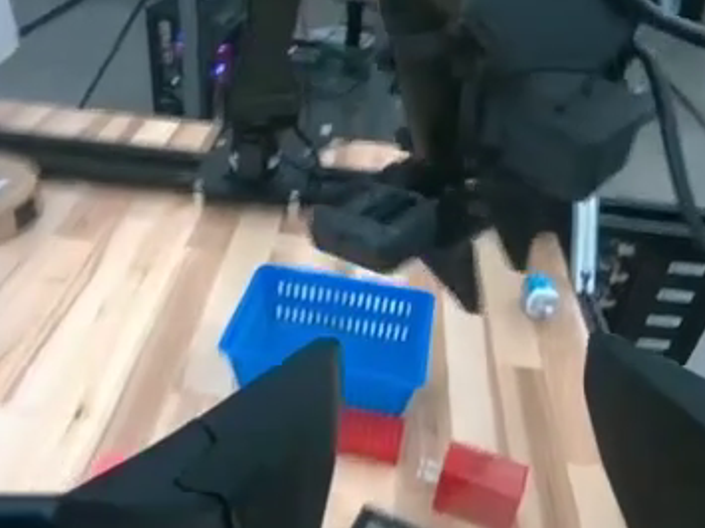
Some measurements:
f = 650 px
The camera is separated from the spot at (564,437) by 0.507 metres.
The spot at (22,145) is at a depth of 0.800 metres.
For the spot at (284,102) versus the spot at (106,16), closer to the camera is the spot at (284,102).
Relative to the camera, the spot at (330,511) sits at a depth of 0.445 metres.
From the viewpoint of this photo, the spot at (54,473) is 0.458 metres away.
In this image, the depth of the spot at (441,147) is roughly 0.294 metres.
